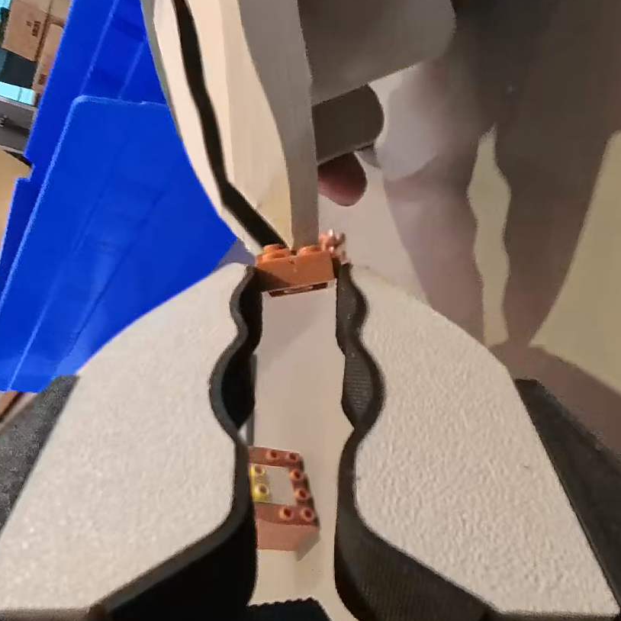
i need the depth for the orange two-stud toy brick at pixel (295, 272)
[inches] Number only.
5.0
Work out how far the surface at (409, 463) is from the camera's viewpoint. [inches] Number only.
3.1
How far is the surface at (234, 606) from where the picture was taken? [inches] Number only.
2.9
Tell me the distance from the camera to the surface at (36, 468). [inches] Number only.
3.0
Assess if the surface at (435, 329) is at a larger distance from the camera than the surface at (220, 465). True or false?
true
